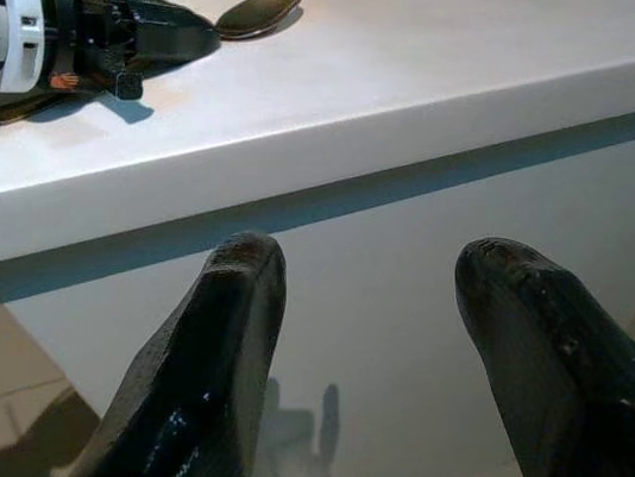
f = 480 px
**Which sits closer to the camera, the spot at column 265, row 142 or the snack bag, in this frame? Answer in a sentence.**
I don't see any snack bag in this image.

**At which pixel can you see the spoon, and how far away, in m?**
column 261, row 8, 0.29 meters

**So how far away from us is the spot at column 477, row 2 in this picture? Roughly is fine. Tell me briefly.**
Looks like 0.31 meters.

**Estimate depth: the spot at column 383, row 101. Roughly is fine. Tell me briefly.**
0.23 meters, roughly.

